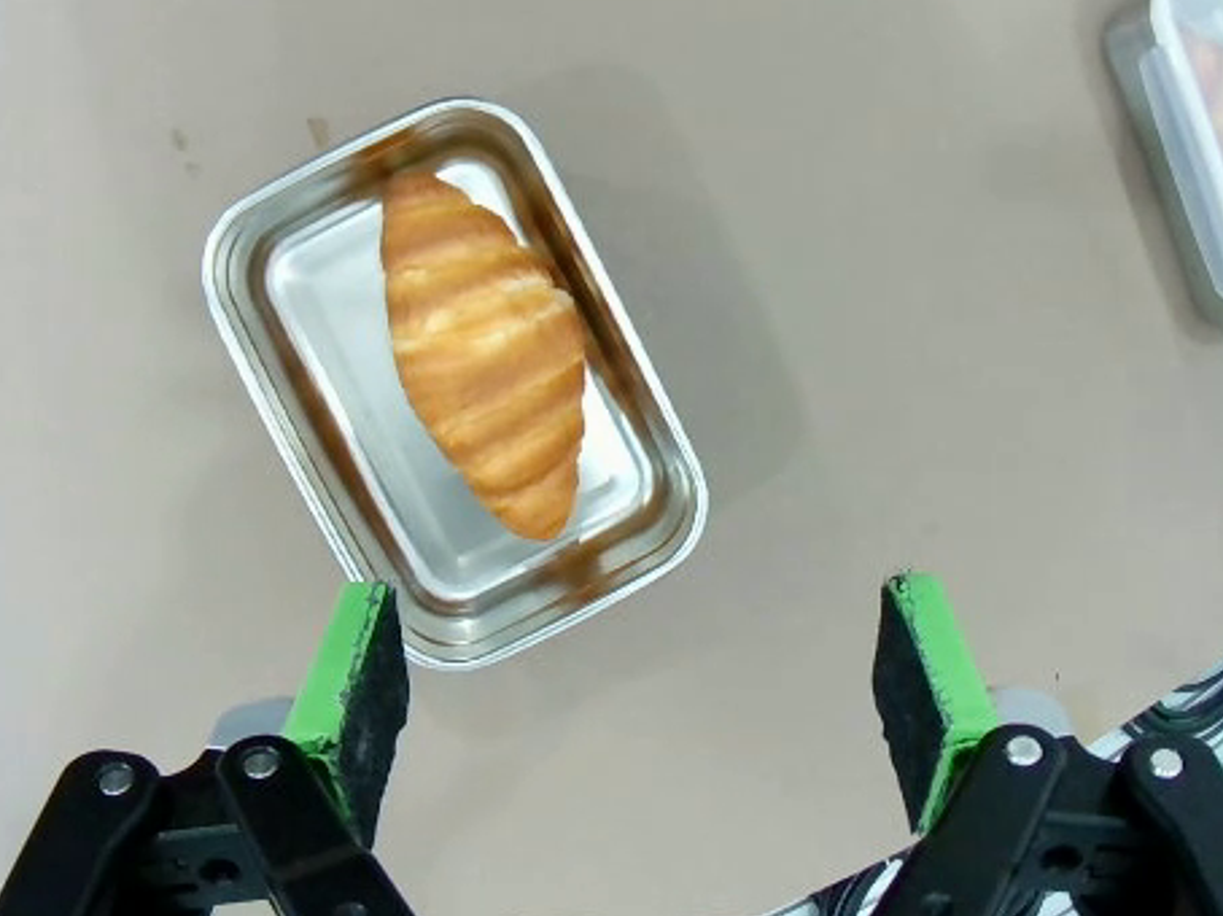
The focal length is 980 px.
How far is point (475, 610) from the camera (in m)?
0.381
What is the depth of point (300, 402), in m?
0.371
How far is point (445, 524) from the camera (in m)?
0.382
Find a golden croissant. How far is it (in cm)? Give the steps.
Location: (486, 330)
Edge pixels: (468, 197), (515, 531)
Span in the image = √((515 − 468)² + (531 − 197)²) = 337 px
Physical span ≈ 12.5 cm
Depth = focal length × physical span / span in the image = 980 × 12.5 / 337 = 36.4 cm
